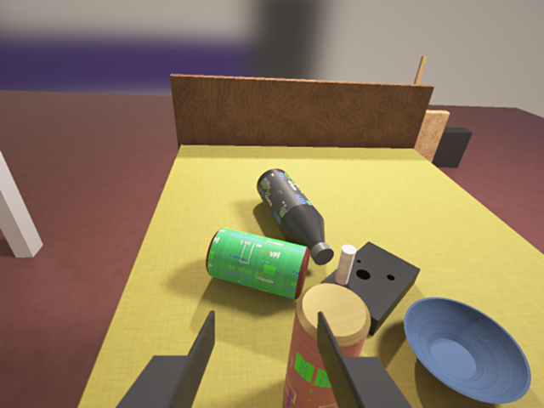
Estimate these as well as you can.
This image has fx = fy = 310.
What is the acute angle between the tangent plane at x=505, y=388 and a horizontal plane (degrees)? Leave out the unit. 41
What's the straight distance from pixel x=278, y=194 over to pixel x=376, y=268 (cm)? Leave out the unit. 18
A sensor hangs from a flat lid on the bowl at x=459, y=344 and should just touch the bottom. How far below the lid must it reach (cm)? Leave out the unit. 3
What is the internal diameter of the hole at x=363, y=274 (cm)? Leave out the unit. 2
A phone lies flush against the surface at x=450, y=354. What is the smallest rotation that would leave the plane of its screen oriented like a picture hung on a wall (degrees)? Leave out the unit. 90
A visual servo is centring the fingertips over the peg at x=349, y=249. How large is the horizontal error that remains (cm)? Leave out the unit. 20
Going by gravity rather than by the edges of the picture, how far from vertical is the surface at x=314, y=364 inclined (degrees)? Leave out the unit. 0
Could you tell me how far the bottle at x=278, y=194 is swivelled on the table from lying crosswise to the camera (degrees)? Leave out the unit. 71
